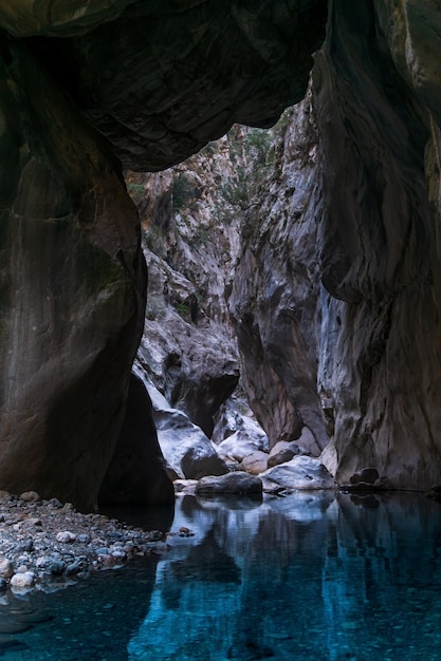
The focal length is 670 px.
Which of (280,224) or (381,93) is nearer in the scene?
(381,93)

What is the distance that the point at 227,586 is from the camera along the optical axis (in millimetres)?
4996

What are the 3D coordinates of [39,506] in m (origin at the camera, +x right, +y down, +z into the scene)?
(-1.89, 1.84, 7.01)

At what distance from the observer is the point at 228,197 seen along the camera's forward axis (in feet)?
109

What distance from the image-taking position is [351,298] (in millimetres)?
16453

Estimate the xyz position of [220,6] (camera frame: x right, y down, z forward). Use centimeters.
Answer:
(0, -416, 862)

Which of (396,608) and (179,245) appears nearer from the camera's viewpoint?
(396,608)

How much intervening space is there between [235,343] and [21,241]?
3806cm

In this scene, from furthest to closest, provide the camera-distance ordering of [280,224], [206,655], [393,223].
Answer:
[280,224] > [393,223] > [206,655]

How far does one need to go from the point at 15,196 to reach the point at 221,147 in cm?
4085

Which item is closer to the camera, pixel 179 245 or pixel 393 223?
pixel 393 223

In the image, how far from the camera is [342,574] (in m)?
5.43

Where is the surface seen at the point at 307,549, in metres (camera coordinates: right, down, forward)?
(0.88, 2.22, 6.80)

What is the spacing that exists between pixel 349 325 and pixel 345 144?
5379mm

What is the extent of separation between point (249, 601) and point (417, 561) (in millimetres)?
2218

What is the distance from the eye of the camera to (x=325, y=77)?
1238cm

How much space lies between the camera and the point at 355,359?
16703 millimetres

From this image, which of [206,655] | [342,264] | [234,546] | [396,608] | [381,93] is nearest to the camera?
[206,655]

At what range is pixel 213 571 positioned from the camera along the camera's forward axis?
220 inches

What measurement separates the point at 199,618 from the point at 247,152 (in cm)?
2581

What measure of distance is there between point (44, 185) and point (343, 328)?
11.3 metres

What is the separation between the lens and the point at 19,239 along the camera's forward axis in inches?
322

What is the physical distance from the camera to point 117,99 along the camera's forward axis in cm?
972
